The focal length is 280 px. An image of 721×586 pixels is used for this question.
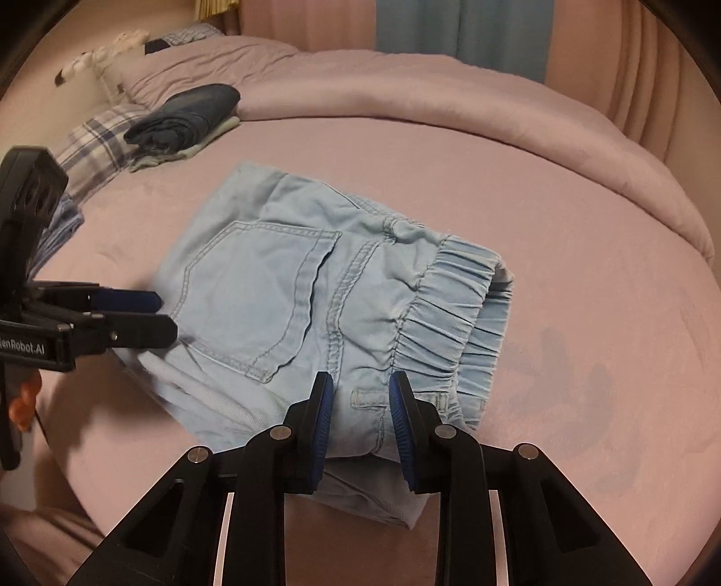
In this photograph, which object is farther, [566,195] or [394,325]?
[566,195]

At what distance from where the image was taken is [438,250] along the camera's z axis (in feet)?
0.511

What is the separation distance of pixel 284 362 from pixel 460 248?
12.0cm

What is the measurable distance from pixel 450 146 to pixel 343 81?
253 mm

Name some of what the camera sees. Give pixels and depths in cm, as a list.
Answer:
- elastic waistband (450,307): 13.7 cm

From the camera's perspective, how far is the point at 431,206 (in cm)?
24.0

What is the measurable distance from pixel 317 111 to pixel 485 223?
403 millimetres

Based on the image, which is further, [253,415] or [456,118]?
[456,118]

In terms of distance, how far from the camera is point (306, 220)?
0.677ft

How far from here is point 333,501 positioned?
0.112 metres

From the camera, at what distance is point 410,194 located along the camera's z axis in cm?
25.2

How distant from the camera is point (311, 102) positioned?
415 millimetres

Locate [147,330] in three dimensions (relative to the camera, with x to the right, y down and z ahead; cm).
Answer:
(-12.4, 1.4, 12.8)

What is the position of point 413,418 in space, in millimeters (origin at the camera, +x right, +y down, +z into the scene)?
(19, 38, 86)

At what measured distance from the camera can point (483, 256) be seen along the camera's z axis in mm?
142

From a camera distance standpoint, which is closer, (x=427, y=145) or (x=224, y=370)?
(x=224, y=370)

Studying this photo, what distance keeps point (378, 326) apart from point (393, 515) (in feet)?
0.322

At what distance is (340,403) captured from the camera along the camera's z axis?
127 mm
